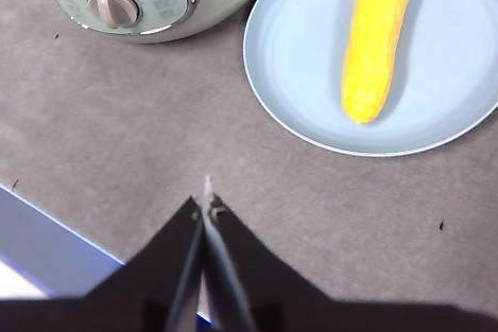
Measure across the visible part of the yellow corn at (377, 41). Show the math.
Actual size ≈ 3.3 cm
Opposite edges: (350, 36), (397, 46)
Size in pixels = sqrt((397 - 350)^2 + (46 - 36)^2) = 48 px
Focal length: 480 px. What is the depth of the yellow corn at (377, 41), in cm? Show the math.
Distance = focal length * actual size / size in pixels = 480 * 3.3 / 48 = 33.0 cm
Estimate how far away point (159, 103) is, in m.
0.425
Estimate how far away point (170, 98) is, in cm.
42.4
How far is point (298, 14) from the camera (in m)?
0.411
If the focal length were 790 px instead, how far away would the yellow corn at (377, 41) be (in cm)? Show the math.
Distance = focal length * actual size / size in pixels = 790 * 3.3 / 48 = 54.3 cm
